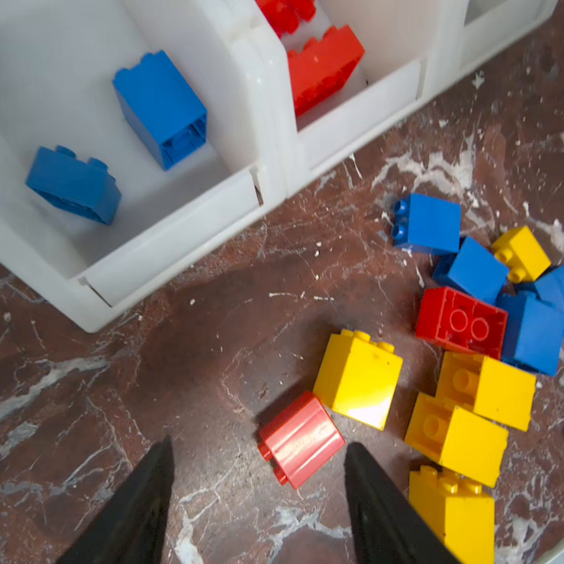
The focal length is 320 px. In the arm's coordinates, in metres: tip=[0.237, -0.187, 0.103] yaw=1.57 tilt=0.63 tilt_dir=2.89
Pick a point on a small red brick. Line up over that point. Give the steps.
Small red brick: at (299, 440)
Going straight down, the gripper lands at: (226, 395)
Error right in the picture ~ 0.040 m
Error up in the picture ~ -0.022 m
Picture right, in the arm's axes = (cos(yaw), sin(yaw)) = (cos(1.57), sin(1.57)) = (0.001, 1.000)
Picture up, in the arm's axes = (-sin(yaw), cos(yaw)) = (-1.000, 0.001)
Move = error right * picture right + error up * picture up = 0.040 * (0.001, 1.000) + (-0.022) * (-1.000, 0.001) = (0.022, 0.040) m
Target = tip + move = (0.237, -0.187) + (0.022, 0.040) = (0.259, -0.147) m
Distance to move = sqrt(0.022**2 + 0.040**2) = 0.046 m
Already lined up (within 0.02 m)? 0.046 >= 0.02, so no
